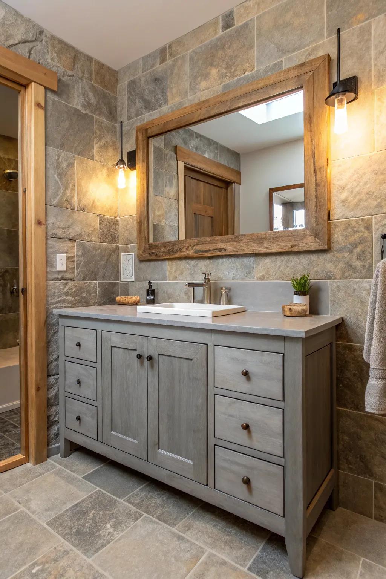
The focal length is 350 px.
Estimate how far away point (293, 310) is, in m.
1.562
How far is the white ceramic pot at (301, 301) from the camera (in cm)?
160.7
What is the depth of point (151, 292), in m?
2.252
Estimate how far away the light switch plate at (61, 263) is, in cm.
214.3
